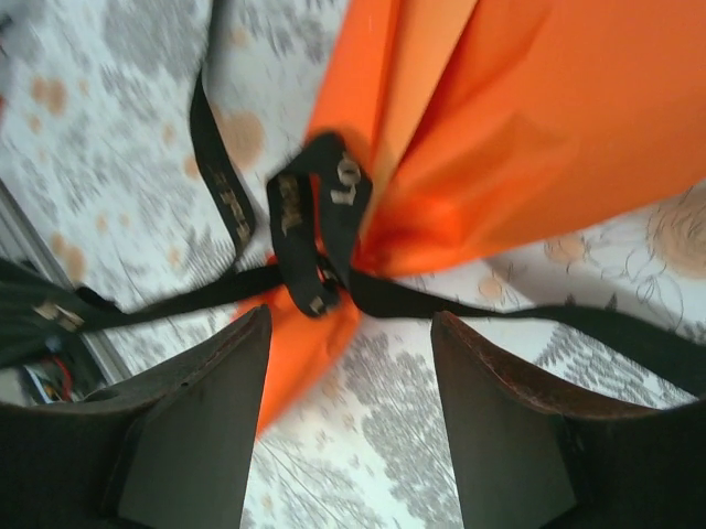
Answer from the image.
Query: What depth does the camera see the spot at pixel column 25, row 25 at?
Result: Looks like 0.489 meters.
Query: How much greater is the camera distance to the spot at pixel column 475, row 345 than to the spot at pixel column 505, row 484?
Result: The spot at pixel column 475, row 345 sits 0.031 meters further back.
Query: Depth reading at the spot at pixel column 598, row 406?
Result: 0.067 meters.
Query: What depth does the camera see the spot at pixel column 192, row 256 at?
Result: The spot at pixel column 192, row 256 sits about 0.366 meters away.
